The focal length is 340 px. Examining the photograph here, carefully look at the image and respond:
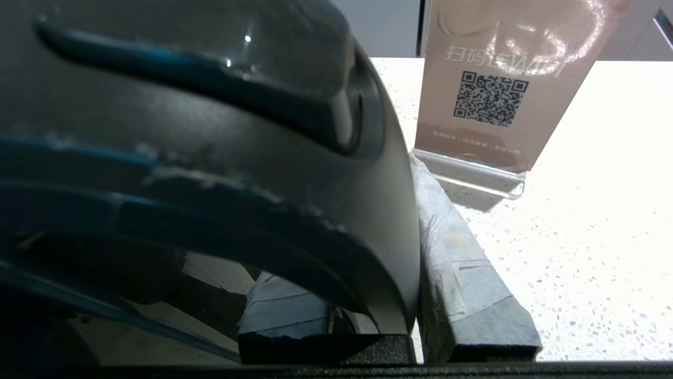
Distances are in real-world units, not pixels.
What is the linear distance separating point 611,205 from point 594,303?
0.090 meters

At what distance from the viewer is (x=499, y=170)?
0.306 metres

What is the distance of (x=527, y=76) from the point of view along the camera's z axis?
235 millimetres

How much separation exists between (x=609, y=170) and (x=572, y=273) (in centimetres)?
11.1

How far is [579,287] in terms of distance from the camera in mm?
246

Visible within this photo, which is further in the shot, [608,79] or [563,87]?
[608,79]

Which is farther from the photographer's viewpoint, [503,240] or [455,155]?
[455,155]

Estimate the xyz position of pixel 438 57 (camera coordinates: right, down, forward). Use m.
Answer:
(0.076, -0.102, 0.254)

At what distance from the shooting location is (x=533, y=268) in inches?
10.16

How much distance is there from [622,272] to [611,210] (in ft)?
0.178

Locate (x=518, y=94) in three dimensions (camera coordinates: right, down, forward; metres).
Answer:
(0.134, -0.073, 0.249)

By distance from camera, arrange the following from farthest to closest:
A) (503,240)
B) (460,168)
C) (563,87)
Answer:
(460,168), (503,240), (563,87)

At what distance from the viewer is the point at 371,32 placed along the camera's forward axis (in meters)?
1.568

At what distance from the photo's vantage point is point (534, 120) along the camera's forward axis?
0.258m

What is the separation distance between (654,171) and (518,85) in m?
0.163

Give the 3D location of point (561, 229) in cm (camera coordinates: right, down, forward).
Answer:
(18.2, 2.9, 27.2)

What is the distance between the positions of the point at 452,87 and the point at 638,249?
0.187 metres

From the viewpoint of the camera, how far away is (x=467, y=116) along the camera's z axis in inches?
11.25

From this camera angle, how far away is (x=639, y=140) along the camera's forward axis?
311 millimetres

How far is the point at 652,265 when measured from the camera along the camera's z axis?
0.249 m

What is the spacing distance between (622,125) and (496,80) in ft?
0.570

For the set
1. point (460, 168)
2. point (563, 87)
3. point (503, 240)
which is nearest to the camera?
point (563, 87)
